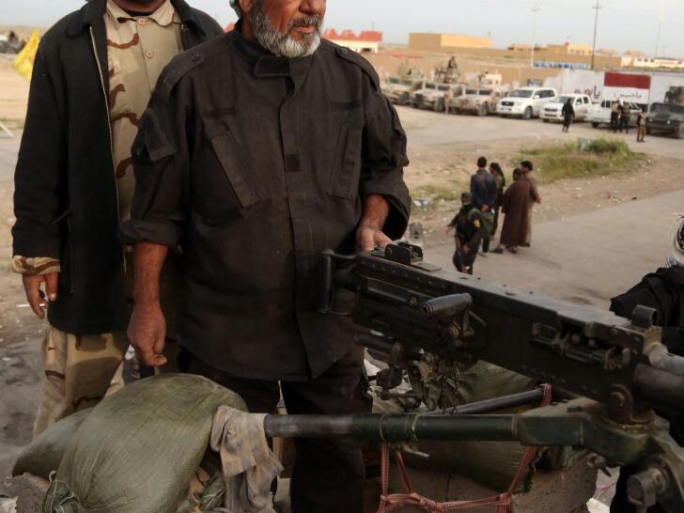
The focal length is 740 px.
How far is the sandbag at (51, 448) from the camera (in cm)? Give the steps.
Opposite edges: (12, 475), (90, 409)
Actual size ≈ 31.5 cm
Size in pixels = √((90 - 12)² + (475 - 409)²) = 102 px
Distance = focal length × actual size / size in pixels = 740 × 31.5 / 102 = 228.5 cm
